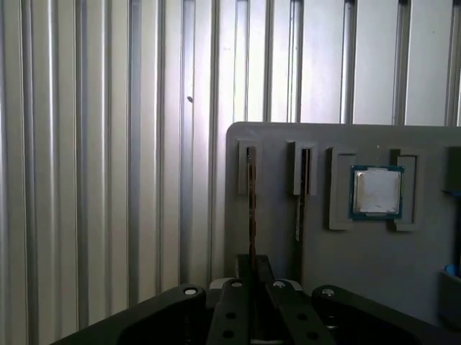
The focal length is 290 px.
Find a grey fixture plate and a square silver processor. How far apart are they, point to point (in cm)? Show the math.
Grey fixture plate: pixel (387, 264), depth ≈ 21.0 cm
Square silver processor: pixel (377, 185), depth ≈ 19.5 cm
Gap across the image ≈ 6.2 cm
Depth gap = 21.0 − 19.5 = 1.5 cm
Straight-line distance = √(gap across the image² + depth gap²) = √(6.2² + 1.5²) = 6.4 cm
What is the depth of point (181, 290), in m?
0.107
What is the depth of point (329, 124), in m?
0.205
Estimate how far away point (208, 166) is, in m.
0.213
